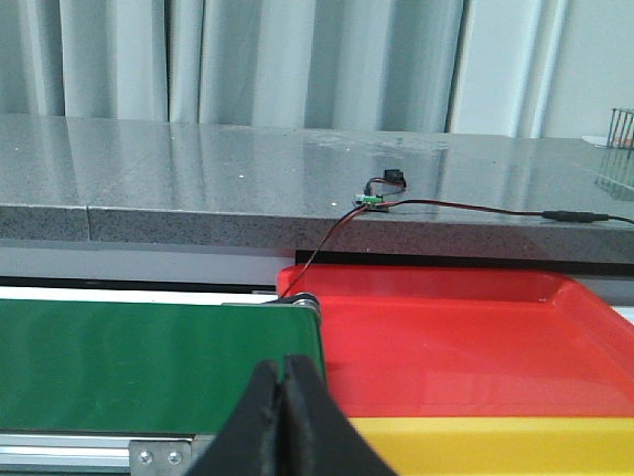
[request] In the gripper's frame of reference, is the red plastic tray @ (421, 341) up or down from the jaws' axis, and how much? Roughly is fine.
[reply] down 192 mm
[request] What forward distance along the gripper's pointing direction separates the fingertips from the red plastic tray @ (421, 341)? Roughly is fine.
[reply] 362 mm
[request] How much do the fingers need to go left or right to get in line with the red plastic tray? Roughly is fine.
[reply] right 132 mm
